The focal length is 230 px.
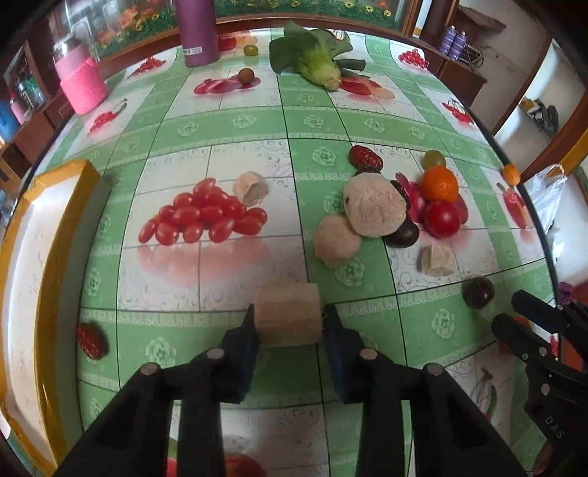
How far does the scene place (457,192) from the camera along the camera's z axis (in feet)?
0.475

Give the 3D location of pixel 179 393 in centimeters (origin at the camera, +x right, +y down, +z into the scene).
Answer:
(-4.1, 5.2, 6.5)

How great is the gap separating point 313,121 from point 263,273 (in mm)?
157

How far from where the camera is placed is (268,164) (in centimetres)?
16.8

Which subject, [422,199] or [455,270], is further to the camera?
[422,199]

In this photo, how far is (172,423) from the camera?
3.75 inches

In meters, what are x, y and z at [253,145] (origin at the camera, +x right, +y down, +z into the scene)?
(-0.032, -0.091, 0.176)

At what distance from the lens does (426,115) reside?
0.230 m

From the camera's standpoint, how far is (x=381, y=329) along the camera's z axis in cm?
12.7

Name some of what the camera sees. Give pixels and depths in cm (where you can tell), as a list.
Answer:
- pale beige cylindrical fruit chunk (287, 314): 9.7 cm
- orange (439, 182): 14.4 cm
- small dark round plum (477, 291): 12.4 cm
- yellow-rimmed white tray (55, 228)
- green-and-white checked oilcloth desk (235, 121): 18.9 cm
- red strawberry (90, 341)

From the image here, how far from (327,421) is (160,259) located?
0.148 metres

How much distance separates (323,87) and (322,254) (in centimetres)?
23.2

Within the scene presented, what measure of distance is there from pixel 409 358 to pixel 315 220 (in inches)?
4.48

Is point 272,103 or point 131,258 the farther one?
point 272,103

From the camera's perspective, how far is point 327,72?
0.659ft

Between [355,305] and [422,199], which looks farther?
[422,199]

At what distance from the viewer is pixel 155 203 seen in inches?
5.91

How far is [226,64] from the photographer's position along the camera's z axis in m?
0.254
